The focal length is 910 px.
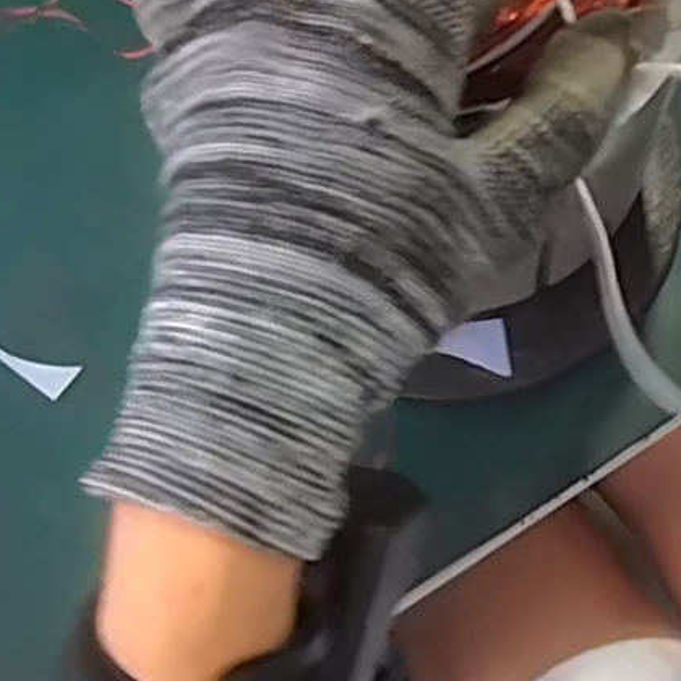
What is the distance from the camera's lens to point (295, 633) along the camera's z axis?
198mm

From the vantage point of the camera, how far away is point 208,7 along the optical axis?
0.19m

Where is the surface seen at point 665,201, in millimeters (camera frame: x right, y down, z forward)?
(133, -57, 356)

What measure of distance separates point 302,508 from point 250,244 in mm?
50

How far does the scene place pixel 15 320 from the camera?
1.304 feet

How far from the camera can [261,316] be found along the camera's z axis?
0.17 m

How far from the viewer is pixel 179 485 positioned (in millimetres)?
172

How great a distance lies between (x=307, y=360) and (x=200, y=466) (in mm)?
27

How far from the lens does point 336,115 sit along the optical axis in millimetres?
166

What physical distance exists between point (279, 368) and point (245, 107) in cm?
5.0

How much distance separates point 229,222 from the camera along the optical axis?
17.5 cm

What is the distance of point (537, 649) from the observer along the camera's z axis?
1.856 ft

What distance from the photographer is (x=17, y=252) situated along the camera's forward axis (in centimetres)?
41.1

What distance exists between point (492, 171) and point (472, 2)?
0.110 ft

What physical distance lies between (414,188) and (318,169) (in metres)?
0.02

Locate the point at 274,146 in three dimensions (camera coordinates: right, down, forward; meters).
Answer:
(-0.012, -0.037, 0.170)

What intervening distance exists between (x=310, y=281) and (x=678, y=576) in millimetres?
471

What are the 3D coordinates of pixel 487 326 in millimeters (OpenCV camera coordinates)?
(57, -6, 350)
